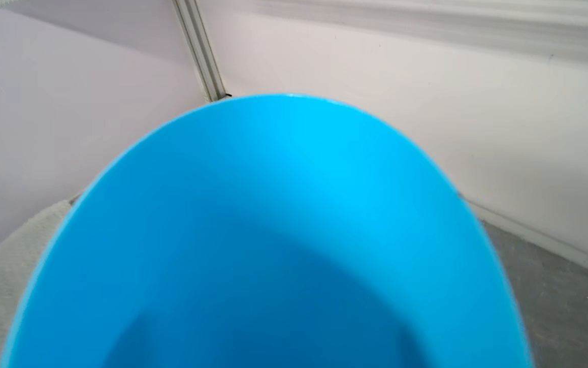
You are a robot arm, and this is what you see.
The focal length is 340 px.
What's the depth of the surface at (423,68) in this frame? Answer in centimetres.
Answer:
around 36.8 centimetres
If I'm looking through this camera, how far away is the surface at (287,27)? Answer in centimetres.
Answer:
around 47.4 centimetres
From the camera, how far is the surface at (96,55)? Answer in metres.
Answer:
around 0.531 metres
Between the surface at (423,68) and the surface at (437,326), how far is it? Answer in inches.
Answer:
around 13.1 inches
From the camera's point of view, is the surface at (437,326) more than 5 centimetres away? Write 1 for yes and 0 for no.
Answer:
1
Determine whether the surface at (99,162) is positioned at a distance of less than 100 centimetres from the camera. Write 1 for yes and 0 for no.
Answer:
1
